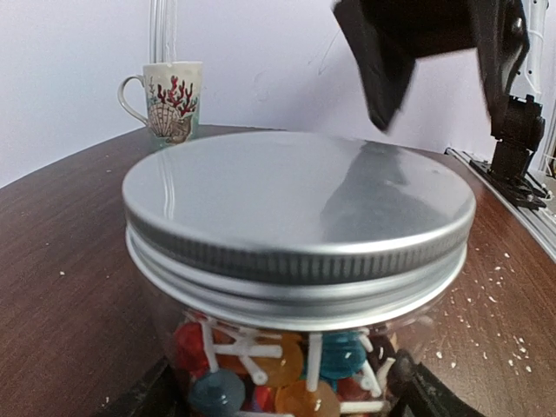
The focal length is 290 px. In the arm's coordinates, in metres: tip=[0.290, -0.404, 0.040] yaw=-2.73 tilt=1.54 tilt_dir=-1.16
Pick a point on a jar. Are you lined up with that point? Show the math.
Jar: pixel (298, 256)
Spot straight below the gripper: (284, 407)
Gap right in the image ≈ -0.002 m
Gap up in the image ≈ -0.024 m, after correcting for the viewing angle (in raw pixels, the point is above the landing spot)
Image right, in the arm's axes = (cos(yaw), sin(yaw)) = (cos(-2.73), sin(-2.73)) = (-0.916, -0.400)
Image up, in the arm's axes = (-sin(yaw), cos(yaw)) = (0.400, -0.916)
Move = gap right × image right + gap up × image up = -0.002 × (-0.916, -0.400) + (-0.024) × (0.400, -0.916) = (-0.008, 0.023) m
Target = tip + move = (0.290, -0.404) + (-0.008, 0.023) = (0.282, -0.381) m
Length of the move = √((-0.008)² + 0.023²) = 0.024 m
Lined up (within 0.02 m)? 0.024 ≥ 0.02, so no
